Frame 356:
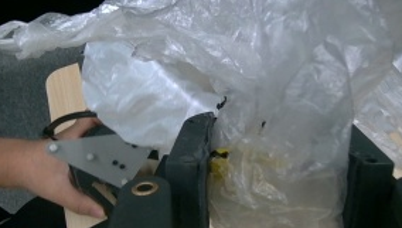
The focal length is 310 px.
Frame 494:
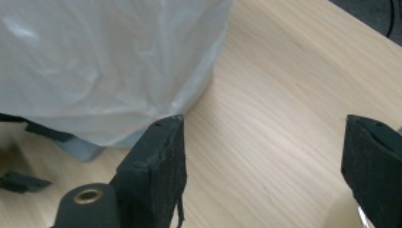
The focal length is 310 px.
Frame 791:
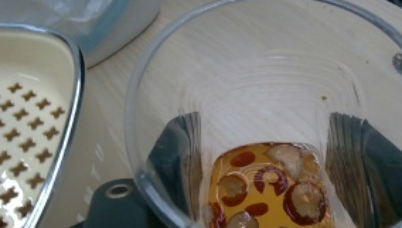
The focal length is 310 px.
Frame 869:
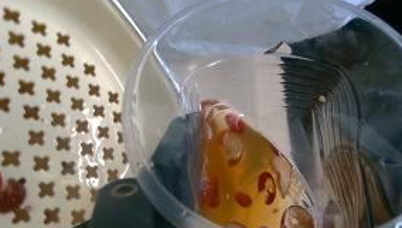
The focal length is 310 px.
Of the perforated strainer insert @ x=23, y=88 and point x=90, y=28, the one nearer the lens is the perforated strainer insert @ x=23, y=88.
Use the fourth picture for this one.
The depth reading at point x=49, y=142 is 141 mm.
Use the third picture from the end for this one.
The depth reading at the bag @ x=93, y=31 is 197 mm.
